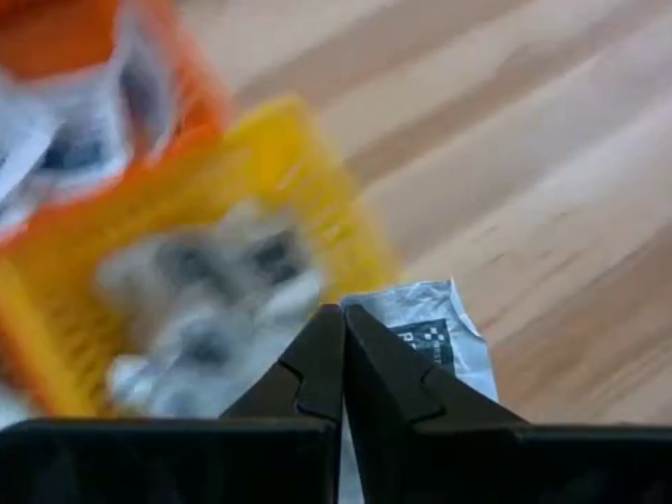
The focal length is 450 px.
Determine the distance from the yellow basket at pixel x=45, y=322 to the orange basket at pixel x=199, y=97. Report lengths in millimeters. A rough figure will do. Reply in plain English.
Roughly 96 millimeters.
Estimate the distance that separates the surface at x=105, y=81 and the surface at x=193, y=394. Report lengths in millimeters. A rough figure will do. Reply in plain English.
Around 145 millimeters, point to point.
Of the surface at x=244, y=262 and the yellow basket at pixel x=45, y=322, which lies nearer to the camera? Reply in plain English.
The closer one is the yellow basket at pixel x=45, y=322.
Which of these two is further from the camera: the orange basket at pixel x=199, y=97, the surface at x=385, y=35? Reply in plain English.
The surface at x=385, y=35, I'd say.
From where this photo was taken, how far away is the surface at x=105, y=81 in millimeters? A rough figure will do. Reply in plain English.
198 millimeters, roughly.
what is the distance from camera to the surface at x=56, y=139 minus the distance to the surface at x=193, y=394
Report lengths in millimeters. A rough figure will do. Reply in plain English.
I'd say 37 millimeters.
The surface at x=205, y=199 is how far from the camera in millimeters? A rough figure will do. Reply in plain English.
Its depth is about 185 millimeters.
